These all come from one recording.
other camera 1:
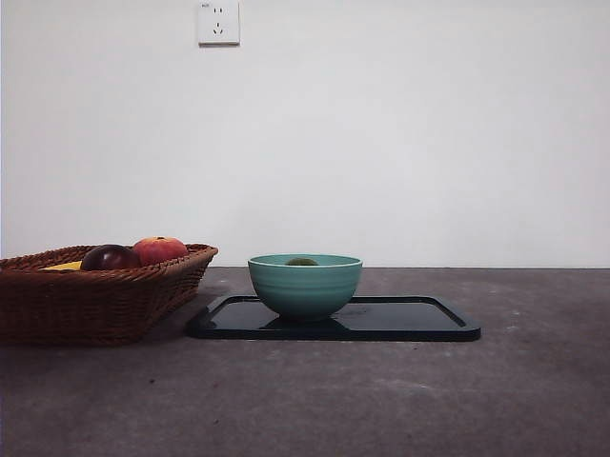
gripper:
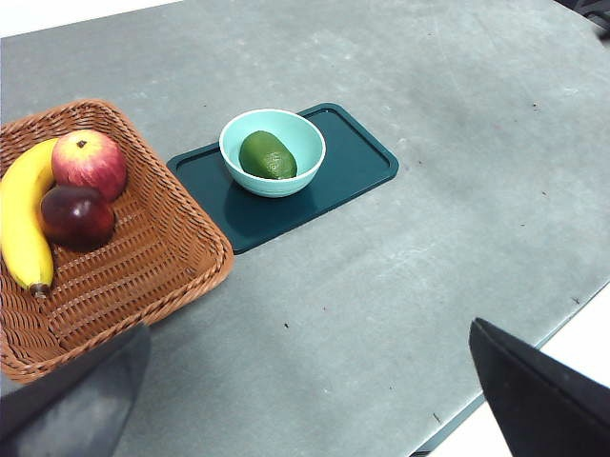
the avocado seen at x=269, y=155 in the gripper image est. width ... 66 mm
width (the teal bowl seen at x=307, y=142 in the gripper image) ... 121 mm
